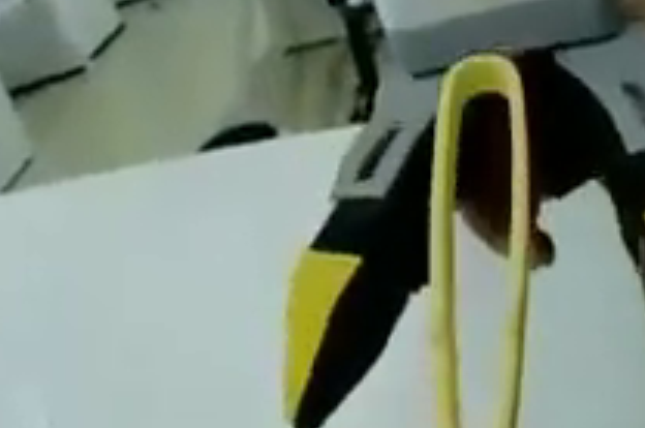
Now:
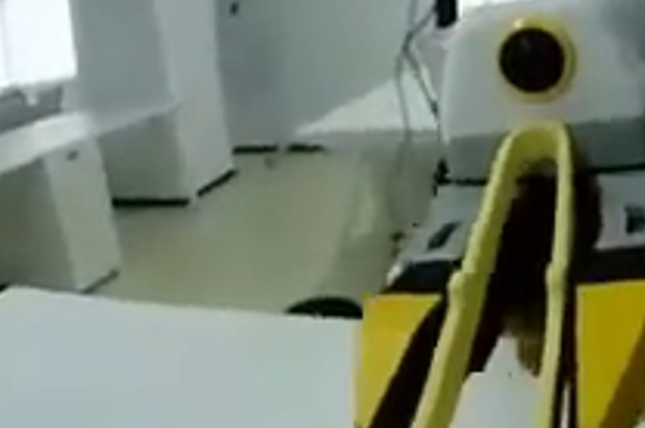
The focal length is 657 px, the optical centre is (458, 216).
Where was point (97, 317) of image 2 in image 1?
[21, 216]
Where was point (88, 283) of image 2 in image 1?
[4, 182]
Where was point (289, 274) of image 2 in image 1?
[198, 108]
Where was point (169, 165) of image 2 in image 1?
[56, 39]
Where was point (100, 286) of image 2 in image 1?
[17, 180]
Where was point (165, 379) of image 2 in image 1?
[99, 253]
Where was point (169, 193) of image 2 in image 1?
[63, 67]
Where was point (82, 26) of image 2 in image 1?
out of view
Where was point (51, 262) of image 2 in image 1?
out of view
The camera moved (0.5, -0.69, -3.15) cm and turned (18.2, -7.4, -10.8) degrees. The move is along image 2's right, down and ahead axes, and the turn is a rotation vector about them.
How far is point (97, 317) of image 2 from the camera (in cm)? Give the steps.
In image 1: (21, 216)
Lens distortion: too large to triangulate
Estimated depth: about 97.3 cm
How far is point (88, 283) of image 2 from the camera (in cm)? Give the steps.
In image 1: (4, 182)
Lens distortion: too large to triangulate
Estimated depth: about 287.8 cm
